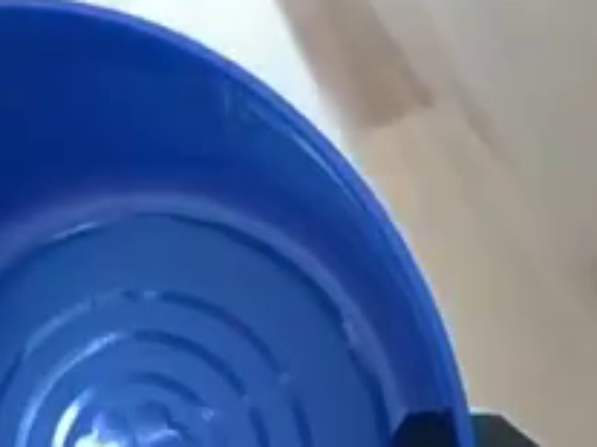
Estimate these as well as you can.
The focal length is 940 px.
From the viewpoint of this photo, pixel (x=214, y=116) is 12.5cm away.
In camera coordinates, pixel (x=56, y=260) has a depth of 14.4cm.
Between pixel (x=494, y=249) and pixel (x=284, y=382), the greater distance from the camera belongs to pixel (x=494, y=249).
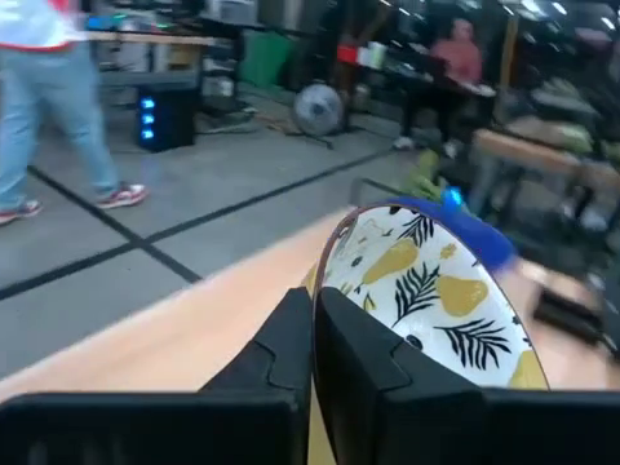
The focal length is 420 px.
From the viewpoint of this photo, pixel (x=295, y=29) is 497.2cm away.
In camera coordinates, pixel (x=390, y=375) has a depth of 6.4cm.
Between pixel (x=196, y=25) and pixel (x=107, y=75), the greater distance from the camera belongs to pixel (x=196, y=25).
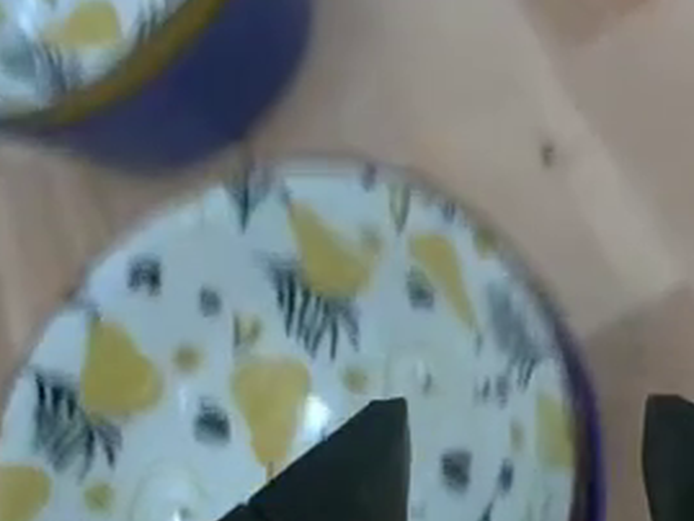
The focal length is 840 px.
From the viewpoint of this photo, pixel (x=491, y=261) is 14.4cm away.
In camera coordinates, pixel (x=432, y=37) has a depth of 24.3cm.
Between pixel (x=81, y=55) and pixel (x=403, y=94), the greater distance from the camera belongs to pixel (x=81, y=55).
